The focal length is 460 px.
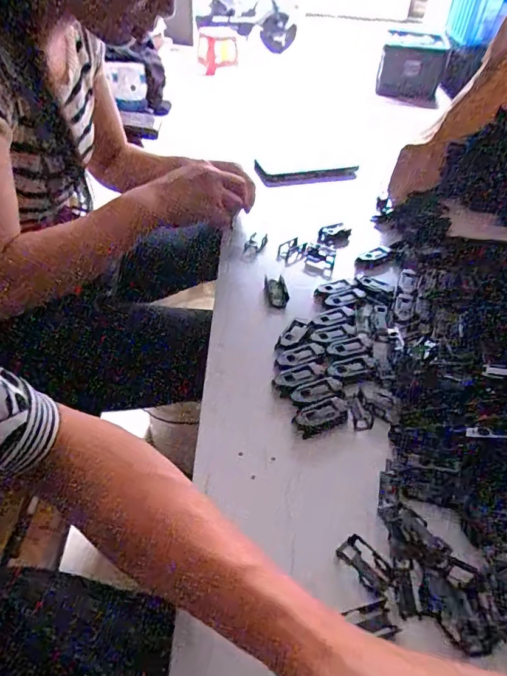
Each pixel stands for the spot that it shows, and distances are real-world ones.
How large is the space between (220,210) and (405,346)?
0.892ft

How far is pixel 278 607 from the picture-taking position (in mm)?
215

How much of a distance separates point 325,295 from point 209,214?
17.3cm

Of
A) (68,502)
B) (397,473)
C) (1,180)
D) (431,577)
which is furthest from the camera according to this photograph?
(1,180)

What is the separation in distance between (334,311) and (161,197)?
0.824ft

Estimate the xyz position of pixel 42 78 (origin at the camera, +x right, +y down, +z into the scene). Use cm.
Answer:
(-25.5, -31.4, 55.5)

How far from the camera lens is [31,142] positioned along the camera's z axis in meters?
0.50

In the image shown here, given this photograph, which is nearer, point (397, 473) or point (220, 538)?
point (220, 538)

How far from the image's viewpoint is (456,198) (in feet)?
2.22

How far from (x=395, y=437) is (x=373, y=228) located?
0.39m

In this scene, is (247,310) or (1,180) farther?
(247,310)

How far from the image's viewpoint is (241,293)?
22.61 inches

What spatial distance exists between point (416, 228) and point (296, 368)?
0.33 meters

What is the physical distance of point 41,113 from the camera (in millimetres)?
511

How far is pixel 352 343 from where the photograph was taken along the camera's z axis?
0.47 meters

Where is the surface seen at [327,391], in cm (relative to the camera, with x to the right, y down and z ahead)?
(6.8, 4.9, 42.0)

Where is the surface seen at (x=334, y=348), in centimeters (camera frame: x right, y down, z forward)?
(8.1, 1.1, 46.1)

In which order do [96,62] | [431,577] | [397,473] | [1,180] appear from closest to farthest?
[431,577]
[397,473]
[1,180]
[96,62]

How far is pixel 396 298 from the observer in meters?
0.53

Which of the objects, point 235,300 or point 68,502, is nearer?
point 68,502

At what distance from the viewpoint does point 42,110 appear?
1.691ft

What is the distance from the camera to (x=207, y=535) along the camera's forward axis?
9.78 inches

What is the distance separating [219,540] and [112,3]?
52.3cm
